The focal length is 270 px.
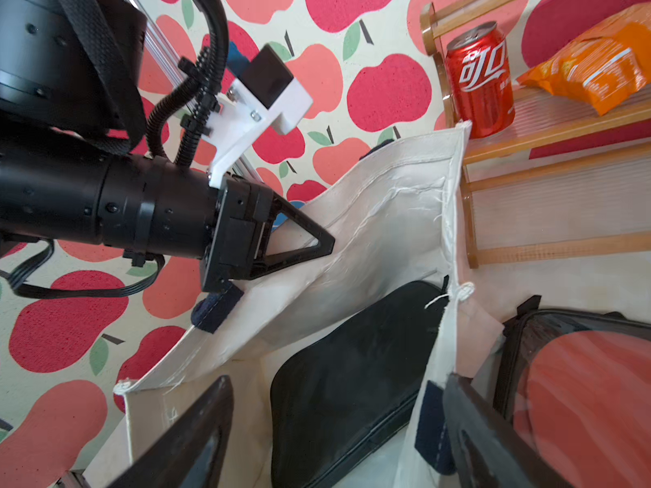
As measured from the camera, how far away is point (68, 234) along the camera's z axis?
0.15 metres

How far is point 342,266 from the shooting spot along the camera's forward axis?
274mm

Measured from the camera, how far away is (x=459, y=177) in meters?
0.20

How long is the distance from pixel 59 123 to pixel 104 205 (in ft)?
0.13

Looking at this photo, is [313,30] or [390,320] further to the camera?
[313,30]

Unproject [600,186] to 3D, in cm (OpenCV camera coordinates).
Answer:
(42.3, -8.2, 40.3)

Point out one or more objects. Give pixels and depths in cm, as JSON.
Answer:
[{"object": "red paddle", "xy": [619, 401], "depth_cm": 22.9}, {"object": "black pouch", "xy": [349, 380], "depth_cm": 33.8}]

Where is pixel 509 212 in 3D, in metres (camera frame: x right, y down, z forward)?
(0.317, -0.052, 0.458)

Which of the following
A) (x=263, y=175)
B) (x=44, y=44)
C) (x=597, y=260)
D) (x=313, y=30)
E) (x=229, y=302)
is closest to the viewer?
(x=44, y=44)

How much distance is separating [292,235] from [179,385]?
0.467 feet

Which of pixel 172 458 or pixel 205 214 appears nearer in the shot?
pixel 172 458

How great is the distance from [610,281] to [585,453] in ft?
0.66

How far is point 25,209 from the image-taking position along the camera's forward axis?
140mm

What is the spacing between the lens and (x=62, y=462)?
549 mm

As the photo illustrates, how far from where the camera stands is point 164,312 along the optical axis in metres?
0.68

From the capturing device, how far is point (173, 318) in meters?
0.69

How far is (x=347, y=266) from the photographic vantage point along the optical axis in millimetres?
283

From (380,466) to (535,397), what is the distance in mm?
166
